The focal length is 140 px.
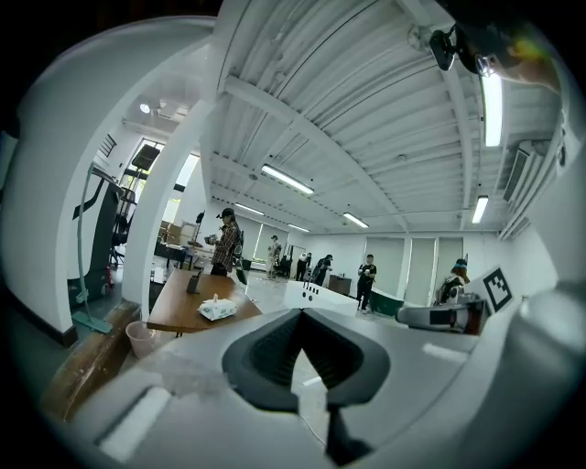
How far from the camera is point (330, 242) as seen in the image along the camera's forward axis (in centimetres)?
577.4

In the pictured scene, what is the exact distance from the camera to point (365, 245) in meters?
4.767

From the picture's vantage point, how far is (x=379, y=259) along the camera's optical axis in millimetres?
4336

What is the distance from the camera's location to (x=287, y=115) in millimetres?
1335

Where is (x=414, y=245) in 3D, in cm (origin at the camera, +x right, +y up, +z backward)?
(373.1, -24.9, -359.7)

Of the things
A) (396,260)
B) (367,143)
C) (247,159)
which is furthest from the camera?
(396,260)

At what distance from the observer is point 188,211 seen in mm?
4905

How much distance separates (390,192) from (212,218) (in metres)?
6.167

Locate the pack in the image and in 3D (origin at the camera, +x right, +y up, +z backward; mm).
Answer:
(218, 309), at (-369, -339, -567)

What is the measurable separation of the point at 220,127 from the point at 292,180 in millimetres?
1620

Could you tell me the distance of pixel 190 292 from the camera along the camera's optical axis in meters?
0.731

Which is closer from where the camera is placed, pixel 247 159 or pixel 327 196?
pixel 247 159

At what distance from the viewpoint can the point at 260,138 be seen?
6.632 ft

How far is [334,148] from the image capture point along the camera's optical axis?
1.759 meters

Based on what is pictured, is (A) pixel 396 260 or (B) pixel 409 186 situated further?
(A) pixel 396 260

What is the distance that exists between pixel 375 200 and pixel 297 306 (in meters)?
2.971

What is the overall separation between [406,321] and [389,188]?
305.2 centimetres

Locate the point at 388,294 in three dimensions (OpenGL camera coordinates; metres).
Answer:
(2.870, -1.754, -3.662)
